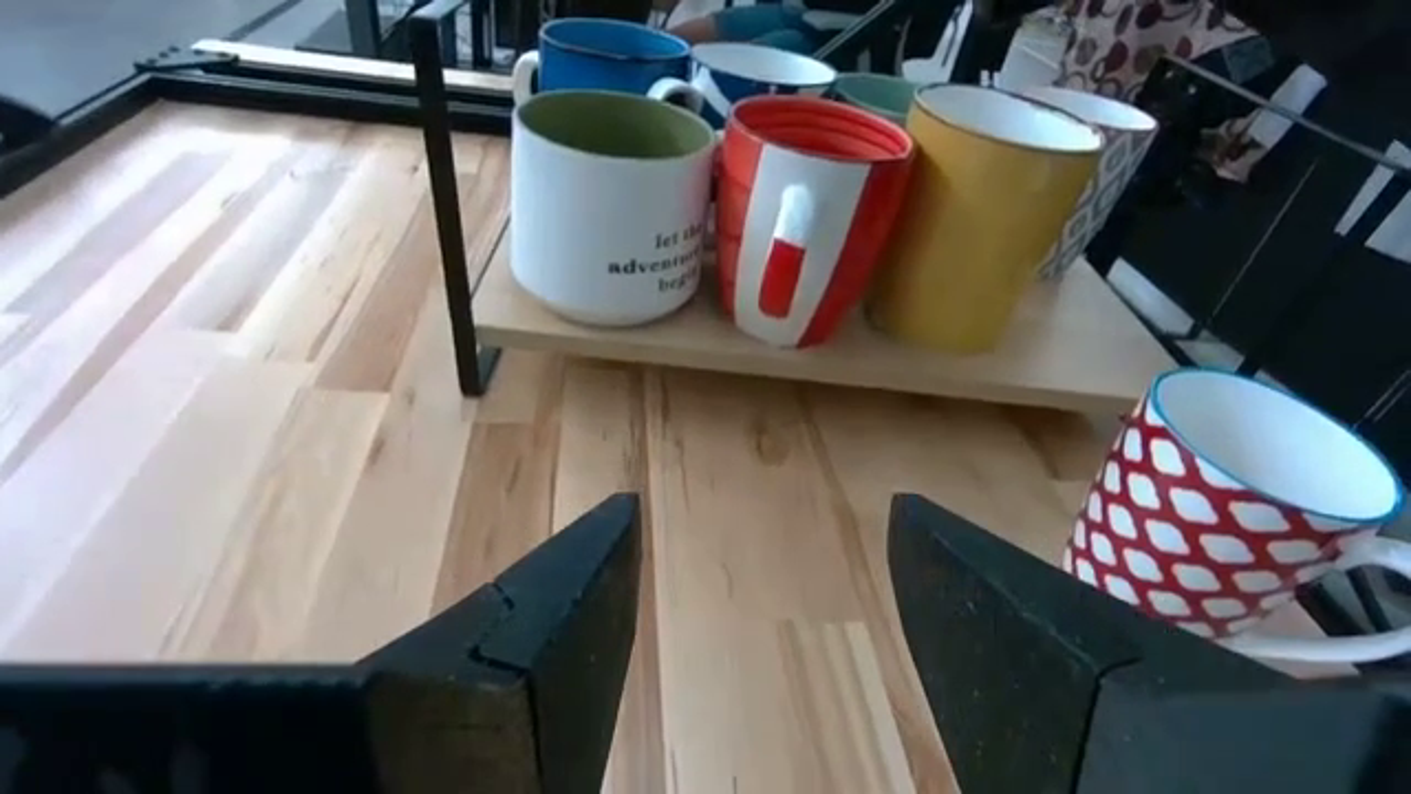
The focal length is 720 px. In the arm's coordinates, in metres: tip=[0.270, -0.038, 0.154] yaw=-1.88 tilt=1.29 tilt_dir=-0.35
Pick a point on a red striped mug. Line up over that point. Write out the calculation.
Red striped mug: pixel (805, 217)
Where the gripper would land: below the image
Offset right in the image: about 0.034 m
Offset up in the image: about 0.208 m
Image right, in the arm's axes = (cos(yaw), sin(yaw)) = (cos(-1.88), sin(-1.88)) = (-0.304, -0.953)
Image up, in the arm's axes = (-sin(yaw), cos(yaw)) = (0.953, -0.304)
Move = offset right * image right + offset up * image up = 0.034 * (-0.304, -0.953) + 0.208 * (0.953, -0.304) = (0.188, -0.096) m
New position = tip + move = (0.270, -0.038) + (0.188, -0.096) = (0.458, -0.134) m
Distance to move = sqrt(0.188^2 + (-0.096)^2) = 0.211 m
Already lined up (within 0.02 m)? 0.211 >= 0.02, so no
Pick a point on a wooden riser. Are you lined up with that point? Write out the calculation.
Wooden riser: pixel (1037, 353)
Where the gripper would land: below the image
Offset right in the image: about 0.194 m
Offset up in the image: about 0.268 m
Image right, in the arm's axes = (cos(yaw), sin(yaw)) = (cos(-1.88), sin(-1.88)) = (-0.304, -0.953)
Image up, in the arm's axes = (-sin(yaw), cos(yaw)) = (0.953, -0.304)
Move = offset right * image right + offset up * image up = 0.194 * (-0.304, -0.953) + 0.268 * (0.953, -0.304) = (0.196, -0.266) m
New position = tip + move = (0.270, -0.038) + (0.196, -0.266) = (0.466, -0.304) m
Distance to move = sqrt(0.196^2 + (-0.266)^2) = 0.330 m
Lined up (within 0.02 m)? 0.330 >= 0.02, so no
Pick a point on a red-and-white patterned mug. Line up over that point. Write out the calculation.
Red-and-white patterned mug: pixel (1235, 519)
Where the gripper would land: below the image
Offset right in the image: about 0.184 m
Offset up in the image: about 0.098 m
Image right, in the arm's axes = (cos(yaw), sin(yaw)) = (cos(-1.88), sin(-1.88)) = (-0.304, -0.953)
Image up, in the arm's axes = (-sin(yaw), cos(yaw)) = (0.953, -0.304)
Move = offset right * image right + offset up * image up = 0.184 * (-0.304, -0.953) + 0.098 * (0.953, -0.304) = (0.037, -0.205) m
New position = tip + move = (0.270, -0.038) + (0.037, -0.205) = (0.307, -0.243) m
Distance to move = sqrt(0.037^2 + (-0.205)^2) = 0.208 m
Already lined up (within 0.02 m)? 0.208 >= 0.02, so no
